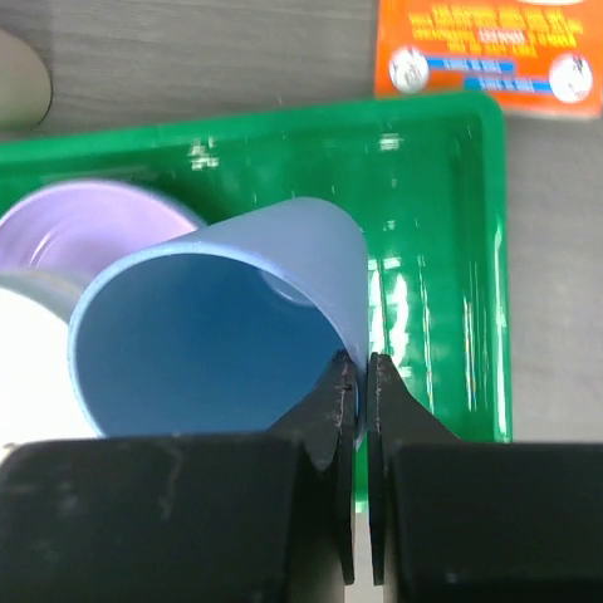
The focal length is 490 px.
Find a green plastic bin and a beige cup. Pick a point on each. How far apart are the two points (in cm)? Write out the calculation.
Green plastic bin: pixel (415, 166), depth ≈ 31.5 cm
Beige cup: pixel (10, 81), depth ≈ 29.6 cm
Difference across the image ≈ 25.2 cm
Depth difference = 31.5 - 29.6 = 1.9 cm
Distance = sqrt(difference across the image^2 + depth difference^2) = sqrt(25.2^2 + 1.9^2) = 25.3 cm
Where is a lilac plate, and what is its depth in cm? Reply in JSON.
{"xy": [74, 226], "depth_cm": 32.2}
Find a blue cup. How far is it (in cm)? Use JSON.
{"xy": [209, 329], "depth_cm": 18.7}
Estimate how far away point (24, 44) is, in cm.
31.7
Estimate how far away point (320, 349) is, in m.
0.20
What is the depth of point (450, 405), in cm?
35.2
